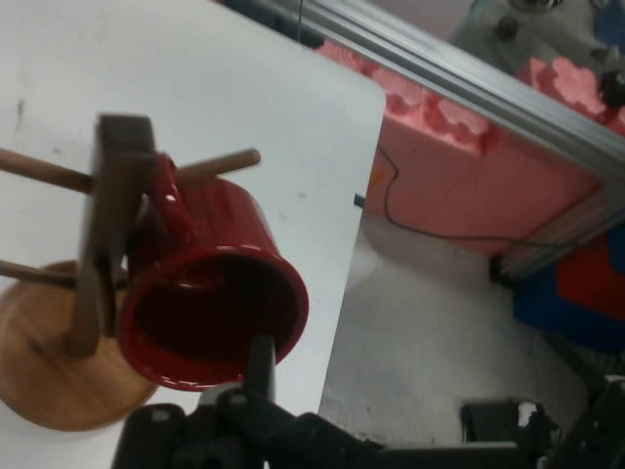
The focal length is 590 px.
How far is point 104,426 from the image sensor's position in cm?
48.1

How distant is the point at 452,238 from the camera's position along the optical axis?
4.834 feet

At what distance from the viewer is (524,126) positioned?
106.7cm

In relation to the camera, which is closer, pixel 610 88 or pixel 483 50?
pixel 610 88

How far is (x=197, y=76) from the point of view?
707 millimetres

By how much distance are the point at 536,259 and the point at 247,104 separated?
0.940 metres

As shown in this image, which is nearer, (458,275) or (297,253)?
(297,253)

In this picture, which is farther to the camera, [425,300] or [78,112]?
[425,300]

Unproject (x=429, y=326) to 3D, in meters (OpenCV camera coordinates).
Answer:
(0.263, 0.210, 1.341)

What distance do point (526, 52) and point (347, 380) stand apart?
58.32 inches

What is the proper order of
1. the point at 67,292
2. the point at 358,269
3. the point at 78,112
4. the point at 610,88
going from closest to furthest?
the point at 67,292
the point at 78,112
the point at 610,88
the point at 358,269

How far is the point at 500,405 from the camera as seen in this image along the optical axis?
1294 millimetres

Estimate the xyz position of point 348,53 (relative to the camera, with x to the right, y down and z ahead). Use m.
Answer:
(0.068, -0.353, 1.154)

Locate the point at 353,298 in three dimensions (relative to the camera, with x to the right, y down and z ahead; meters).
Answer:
(0.088, 0.141, 1.296)

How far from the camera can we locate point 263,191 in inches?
26.18

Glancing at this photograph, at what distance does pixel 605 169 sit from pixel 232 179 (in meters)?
0.784

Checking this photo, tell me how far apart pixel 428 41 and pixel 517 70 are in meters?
1.182

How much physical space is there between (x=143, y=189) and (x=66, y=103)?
0.400 metres

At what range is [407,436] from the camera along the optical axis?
1192mm

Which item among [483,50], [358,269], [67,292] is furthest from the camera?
[483,50]

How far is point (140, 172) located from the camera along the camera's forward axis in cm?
26.8

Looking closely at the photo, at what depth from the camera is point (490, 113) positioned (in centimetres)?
106.7

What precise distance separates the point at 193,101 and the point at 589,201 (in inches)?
36.56
